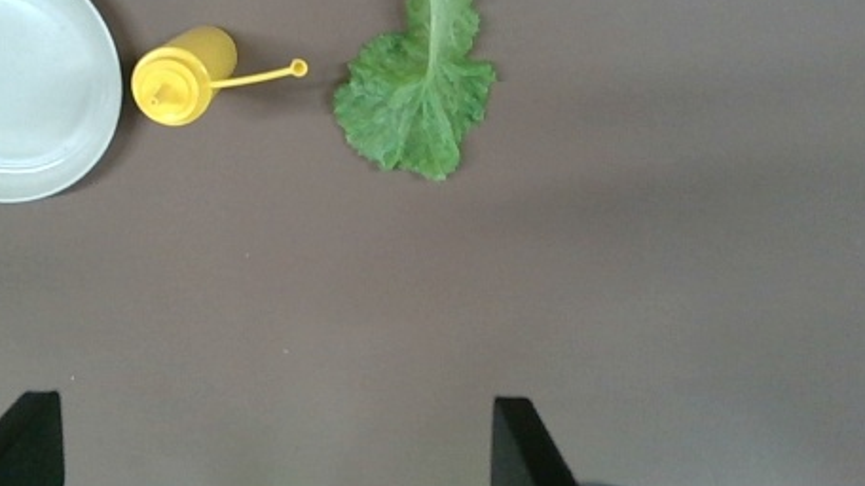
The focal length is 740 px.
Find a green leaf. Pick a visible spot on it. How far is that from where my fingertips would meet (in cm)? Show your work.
Where the fingertips would meet: at (284, 413), depth ≈ 16.4 cm
Green leaf: at (410, 99), depth ≈ 56.5 cm
Forward = object depth - fingertip depth = 56.5 - 16.4 = 40.1 cm
Right of the fingertips ≈ 7.1 cm
Down from the fingertips ≈ -9.5 cm
Straight-line distance = √(forward² + right² + down²) = √(40.1² + 7.1² + (-9.5)²) = 41.8 cm
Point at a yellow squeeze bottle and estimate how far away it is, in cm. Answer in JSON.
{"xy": [183, 74], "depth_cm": 42.4}
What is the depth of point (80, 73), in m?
0.570
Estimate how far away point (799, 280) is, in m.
0.630
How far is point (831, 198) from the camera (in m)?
0.610
